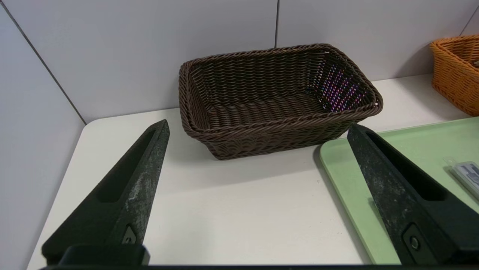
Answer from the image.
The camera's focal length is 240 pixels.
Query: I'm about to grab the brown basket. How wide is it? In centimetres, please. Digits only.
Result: 19.1
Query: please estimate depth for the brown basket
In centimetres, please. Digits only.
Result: 37.2
